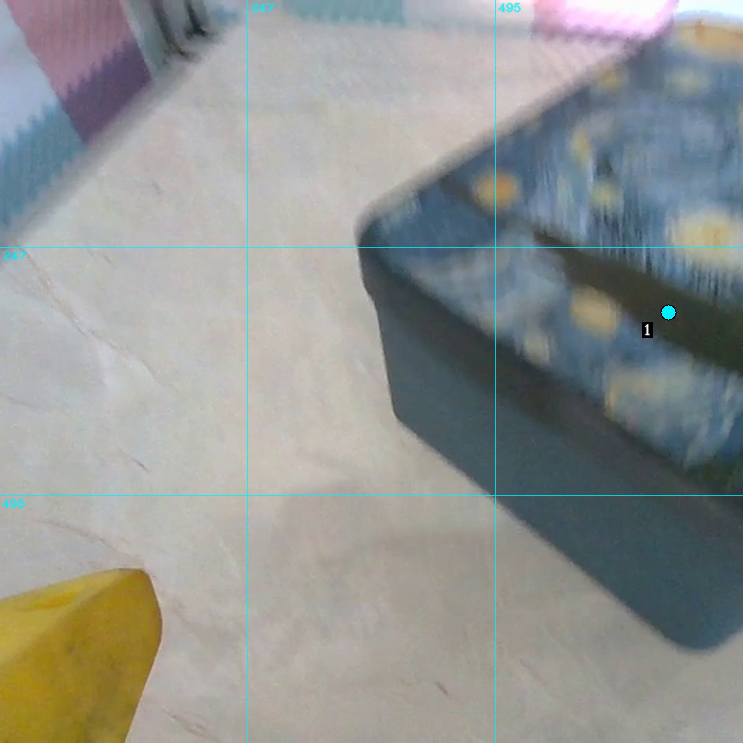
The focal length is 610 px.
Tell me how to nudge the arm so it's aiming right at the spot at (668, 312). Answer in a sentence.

I'd say 0.045 m right and 0.026 m up.

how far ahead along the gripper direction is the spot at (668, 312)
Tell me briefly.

0.057 m forward.

